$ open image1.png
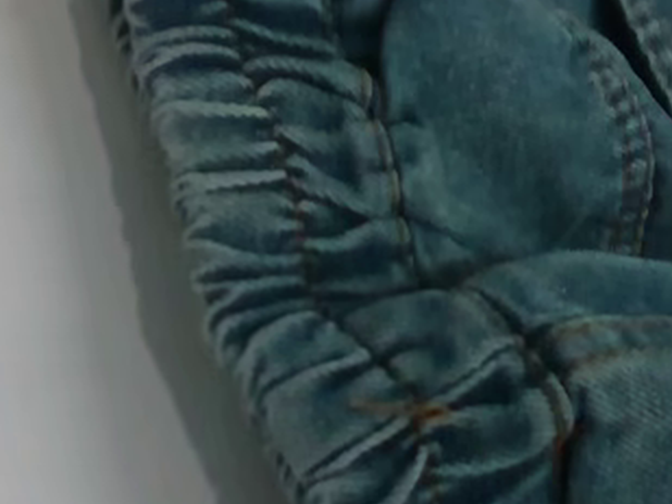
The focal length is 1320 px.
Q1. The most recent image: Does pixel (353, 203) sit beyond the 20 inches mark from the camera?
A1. no

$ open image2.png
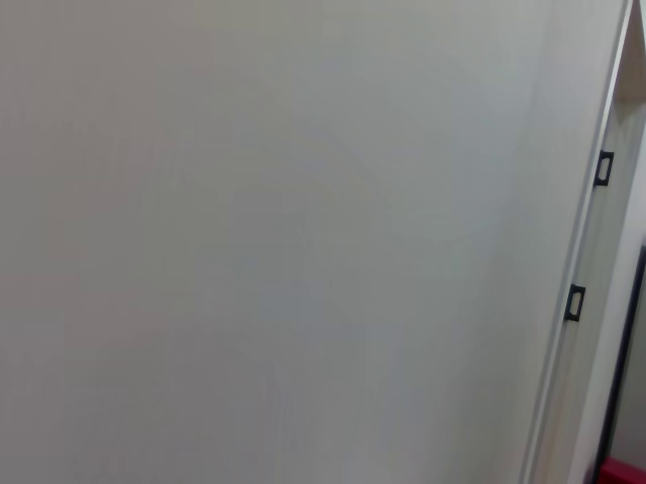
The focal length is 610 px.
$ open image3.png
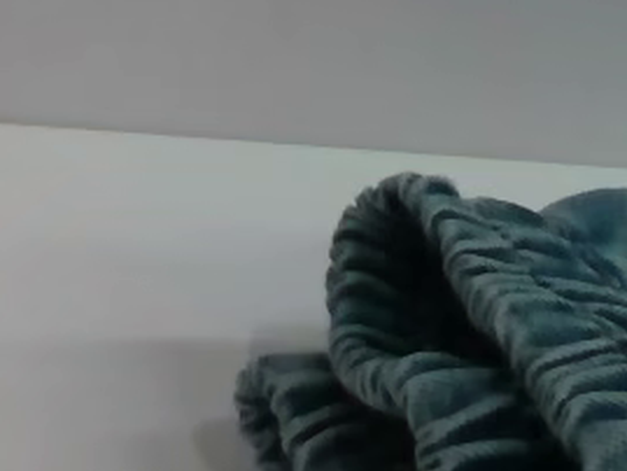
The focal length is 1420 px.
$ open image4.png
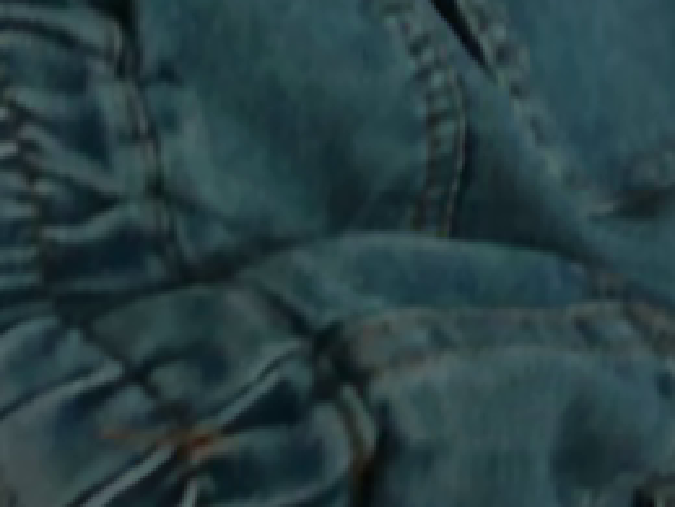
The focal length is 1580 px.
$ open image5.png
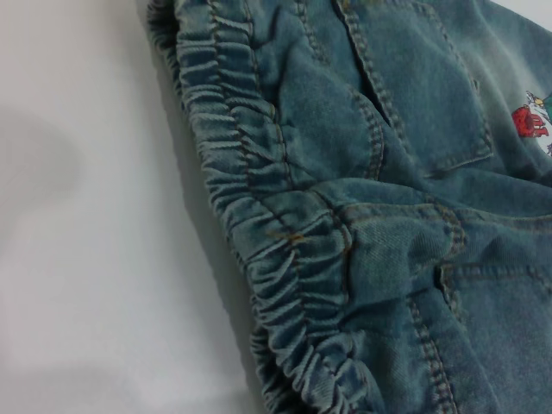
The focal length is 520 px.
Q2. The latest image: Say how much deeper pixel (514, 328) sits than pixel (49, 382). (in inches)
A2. 4.9 inches, approximately.

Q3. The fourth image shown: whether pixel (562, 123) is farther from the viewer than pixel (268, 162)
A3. yes

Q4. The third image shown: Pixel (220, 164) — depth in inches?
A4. Roughly 14.1 inches.

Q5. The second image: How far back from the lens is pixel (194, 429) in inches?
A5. 15.3 inches.

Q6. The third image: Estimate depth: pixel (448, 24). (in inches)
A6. Around 14.7 inches.

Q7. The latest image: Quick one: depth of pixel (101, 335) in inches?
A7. The depth is 9.0 inches.

